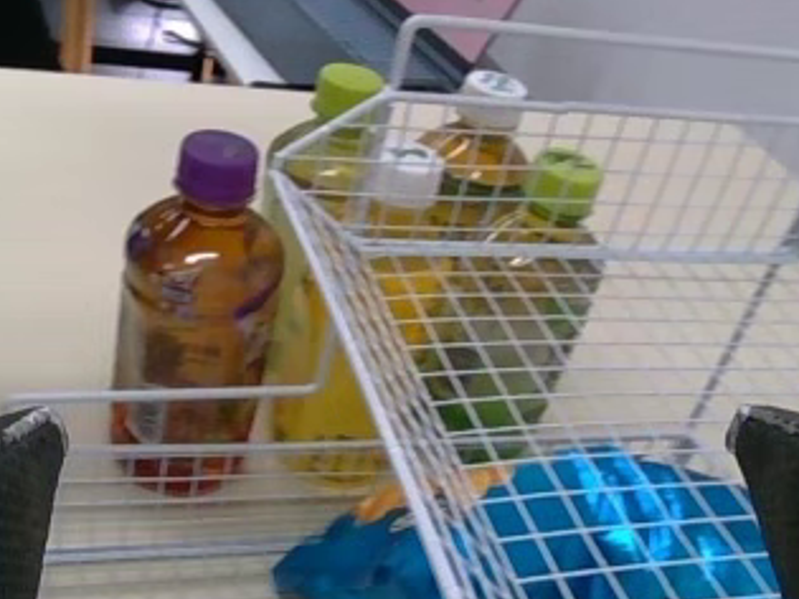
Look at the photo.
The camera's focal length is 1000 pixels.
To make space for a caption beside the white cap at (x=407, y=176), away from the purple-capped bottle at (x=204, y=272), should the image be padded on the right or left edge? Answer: right
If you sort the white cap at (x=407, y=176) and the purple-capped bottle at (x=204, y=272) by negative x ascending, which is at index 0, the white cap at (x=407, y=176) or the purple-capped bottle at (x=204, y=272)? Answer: the white cap
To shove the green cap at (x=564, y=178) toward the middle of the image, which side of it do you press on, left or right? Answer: right
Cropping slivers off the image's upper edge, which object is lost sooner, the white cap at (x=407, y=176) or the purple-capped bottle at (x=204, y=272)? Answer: the white cap
